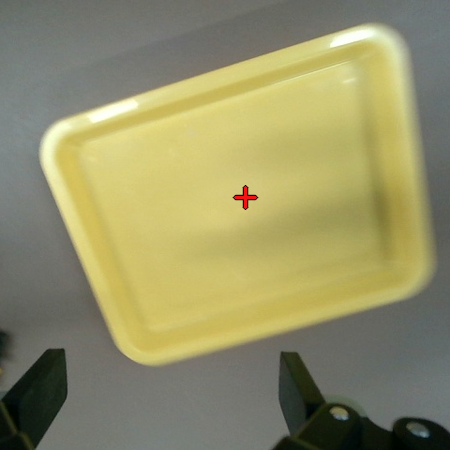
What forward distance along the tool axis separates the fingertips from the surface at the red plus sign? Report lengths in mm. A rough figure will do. 218 millimeters
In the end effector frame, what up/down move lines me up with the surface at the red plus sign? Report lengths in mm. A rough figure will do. 65 millimeters up
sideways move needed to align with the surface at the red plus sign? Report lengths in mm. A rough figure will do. 59 millimeters to the right
